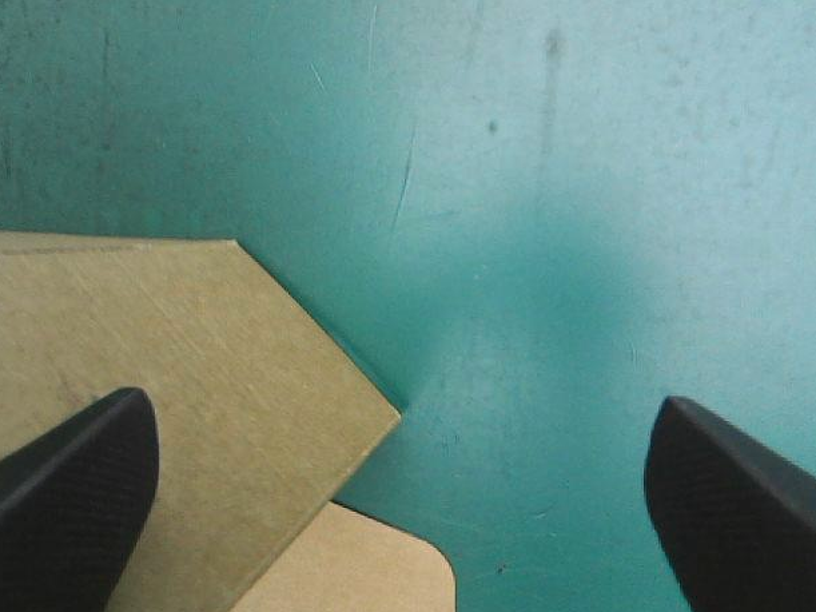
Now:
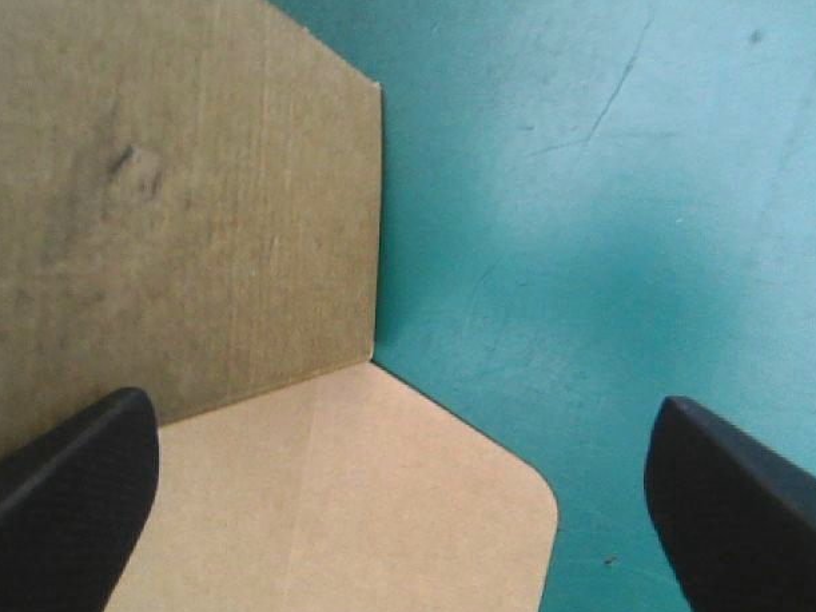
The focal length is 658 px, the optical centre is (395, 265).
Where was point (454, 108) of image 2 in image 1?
[284, 227]
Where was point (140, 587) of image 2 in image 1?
out of view
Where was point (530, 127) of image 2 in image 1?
[348, 229]
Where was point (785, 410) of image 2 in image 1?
[597, 409]
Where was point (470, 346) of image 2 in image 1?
hidden
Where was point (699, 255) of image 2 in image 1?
[500, 302]
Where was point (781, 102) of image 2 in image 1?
[524, 171]
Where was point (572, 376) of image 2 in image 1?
[433, 423]
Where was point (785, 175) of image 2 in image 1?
[543, 226]
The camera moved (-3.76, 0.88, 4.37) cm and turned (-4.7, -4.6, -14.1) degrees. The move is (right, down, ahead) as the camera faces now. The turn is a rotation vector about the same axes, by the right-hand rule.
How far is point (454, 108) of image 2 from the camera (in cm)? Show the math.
In image 1: (284, 227)
Lens distortion: small
Without the rotation = (284, 227) rotated by (4.7, 4.6, 14.1) degrees = (356, 154)
Parallax in x = 356 - 454 = -98 px
Pixels from centre = 356 - 395 = -39 px
Depth = (focal length × move right - pixels from centre × move ahead) / parallax = (658 × (-3.76) - (-39) × 4.37) / (-98) = (-2474.08 - (-170.43)) / (-98) = -2303.65 / (-98) = 23.5 cm
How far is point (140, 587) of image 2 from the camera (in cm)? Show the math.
In image 1: out of view, so can't triangulate
Depth ≈ 30.1 cm
